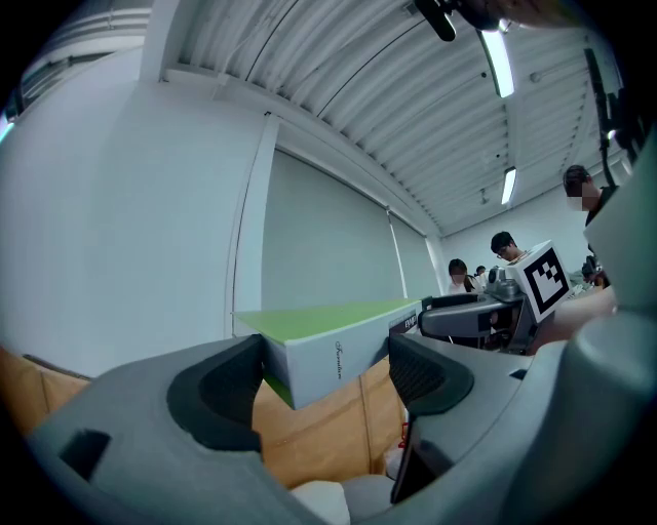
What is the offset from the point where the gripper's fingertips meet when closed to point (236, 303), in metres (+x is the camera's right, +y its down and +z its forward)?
(-0.319, 0.093, 0.362)

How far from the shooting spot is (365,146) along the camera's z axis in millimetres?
1518

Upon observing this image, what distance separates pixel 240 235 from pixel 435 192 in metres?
2.992

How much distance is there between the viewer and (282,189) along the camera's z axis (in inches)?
40.50

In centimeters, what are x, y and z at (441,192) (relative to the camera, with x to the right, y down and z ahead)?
(199.9, -119.5, 225.3)

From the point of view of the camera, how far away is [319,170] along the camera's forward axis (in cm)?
140.1

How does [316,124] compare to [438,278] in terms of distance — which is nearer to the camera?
[316,124]

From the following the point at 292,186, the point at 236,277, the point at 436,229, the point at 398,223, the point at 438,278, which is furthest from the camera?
the point at 436,229

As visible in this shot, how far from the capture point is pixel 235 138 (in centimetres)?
68.9

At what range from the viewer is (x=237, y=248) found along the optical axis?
537mm

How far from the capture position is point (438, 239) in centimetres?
343.2

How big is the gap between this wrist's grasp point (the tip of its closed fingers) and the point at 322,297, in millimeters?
863

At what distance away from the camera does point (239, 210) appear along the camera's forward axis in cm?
60.7

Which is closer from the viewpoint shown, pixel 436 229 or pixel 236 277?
pixel 236 277

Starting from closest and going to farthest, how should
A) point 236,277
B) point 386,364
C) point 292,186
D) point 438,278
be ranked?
point 236,277 → point 386,364 → point 292,186 → point 438,278

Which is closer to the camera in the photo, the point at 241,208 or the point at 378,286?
the point at 241,208

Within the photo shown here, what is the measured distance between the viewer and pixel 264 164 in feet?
2.433

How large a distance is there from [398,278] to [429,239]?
217.2 centimetres

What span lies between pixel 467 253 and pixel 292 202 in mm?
4068

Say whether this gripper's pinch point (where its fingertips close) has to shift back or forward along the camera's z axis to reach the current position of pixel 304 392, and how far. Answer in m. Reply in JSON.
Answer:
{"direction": "back", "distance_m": 0.056}

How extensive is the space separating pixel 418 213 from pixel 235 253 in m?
2.905

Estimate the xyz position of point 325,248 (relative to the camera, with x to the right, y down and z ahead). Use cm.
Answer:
(-1.8, -8.1, 111.0)

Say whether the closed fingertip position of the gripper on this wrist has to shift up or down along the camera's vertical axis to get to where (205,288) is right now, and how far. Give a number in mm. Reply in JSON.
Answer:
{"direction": "down", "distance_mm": 45}

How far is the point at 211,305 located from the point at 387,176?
2.220 metres

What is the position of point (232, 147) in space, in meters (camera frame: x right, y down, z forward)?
(-0.527, -0.622, 0.662)

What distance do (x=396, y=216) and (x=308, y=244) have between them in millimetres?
1886

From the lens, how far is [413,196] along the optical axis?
237.8 centimetres
